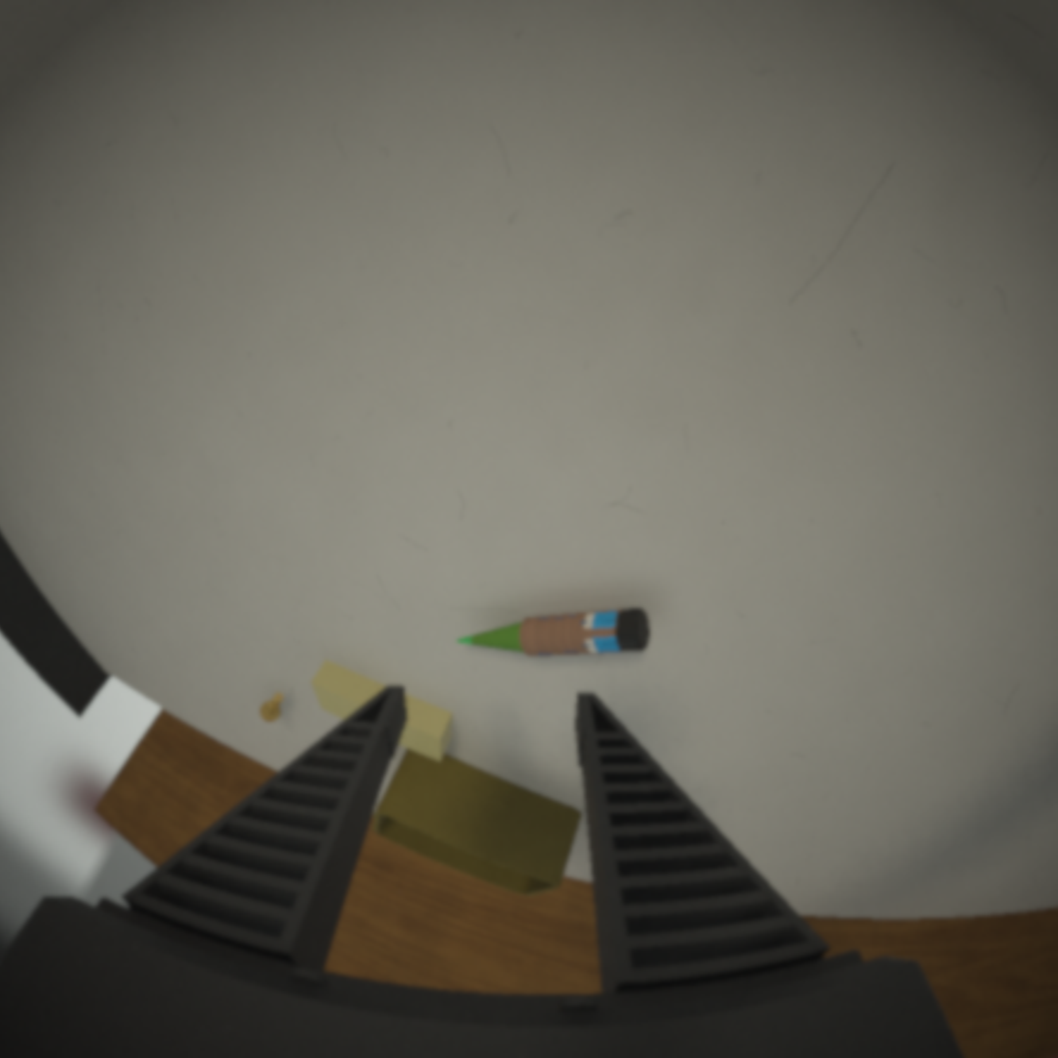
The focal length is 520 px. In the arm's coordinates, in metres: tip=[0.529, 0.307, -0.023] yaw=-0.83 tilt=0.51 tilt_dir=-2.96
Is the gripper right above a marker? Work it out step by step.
Marker: at (570, 635)
Spot straight below the gripper: (561, 538)
Gap right in the image ≈ 0.009 m
Gap up in the image ≈ -0.034 m
Image right, in the arm's axes = (cos(yaw), sin(yaw)) = (cos(-0.83), sin(-0.83)) = (0.675, -0.738)
Image up, in the arm's axes = (-sin(yaw), cos(yaw)) = (0.738, 0.675)
Move = gap right · image right + gap up · image up = 0.009 · (0.675, -0.738) + (-0.034) · (0.738, 0.675) = (-0.019, -0.030) m
Goal = tip + move = (0.529, 0.307) + (-0.019, -0.030) = (0.510, 0.277) m
Distance to move = √((-0.019)² + (-0.030)²) = 0.036 m
Lined up (within 0.02 m)? 0.036 ≥ 0.02, so no
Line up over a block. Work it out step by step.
Block: at (356, 687)
Spot straight below the gripper: (561, 538)
Gap right in the image ≈ -0.117 m
Gap up in the image ≈ -0.143 m
Image right, in the arm's axes = (cos(yaw), sin(yaw)) = (cos(-0.83), sin(-0.83)) = (0.675, -0.738)
Image up, in the arm's axes = (-sin(yaw), cos(yaw)) = (0.738, 0.675)
Move = gap right · image right + gap up · image up = -0.117 · (0.675, -0.738) + (-0.143) · (0.738, 0.675) = (-0.185, -0.010) m
Goal = tip + move = (0.529, 0.307) + (-0.185, -0.010) = (0.344, 0.297) m
Distance to move = √((-0.185)² + (-0.010)²) = 0.185 m
Lined up already (within 0.02 m)? 0.185 ≥ 0.02, so no
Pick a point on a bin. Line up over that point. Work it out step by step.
Bin: at (477, 823)
Spot straight below the gripper: (561, 538)
Gap right in the image ≈ -0.034 m
Gap up in the image ≈ -0.229 m
Image right, in the arm's axes = (cos(yaw), sin(yaw)) = (cos(-0.83), sin(-0.83)) = (0.675, -0.738)
Image up, in the arm's axes = (-sin(yaw), cos(yaw)) = (0.738, 0.675)
Move = gap right · image right + gap up · image up = -0.034 · (0.675, -0.738) + (-0.229) · (0.738, 0.675) = (-0.192, -0.129) m
Goal = tip + move = (0.529, 0.307) + (-0.192, -0.129) = (0.337, 0.178) m
Distance to move = √((-0.192)² + (-0.129)²) = 0.231 m
Lined up already (within 0.02 m)? 0.231 ≥ 0.02, so no
